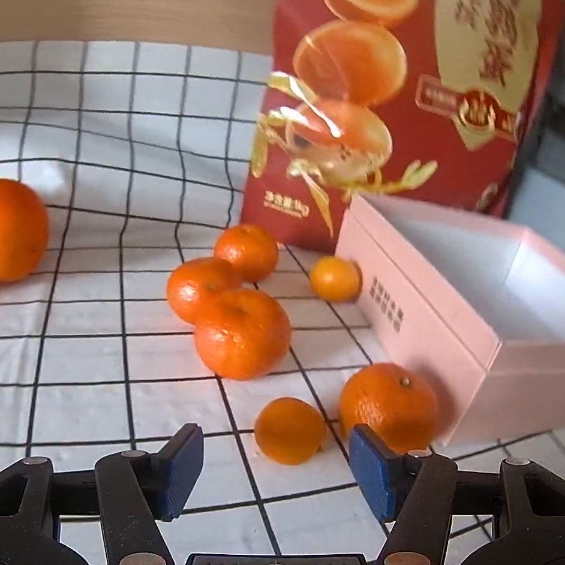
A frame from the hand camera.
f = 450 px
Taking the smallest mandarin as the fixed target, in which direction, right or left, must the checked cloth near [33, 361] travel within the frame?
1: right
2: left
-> 1
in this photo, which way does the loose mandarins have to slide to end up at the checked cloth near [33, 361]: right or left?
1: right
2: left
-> 2
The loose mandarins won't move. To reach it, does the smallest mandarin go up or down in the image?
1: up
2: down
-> 1
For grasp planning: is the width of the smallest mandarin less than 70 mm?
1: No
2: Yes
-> 2
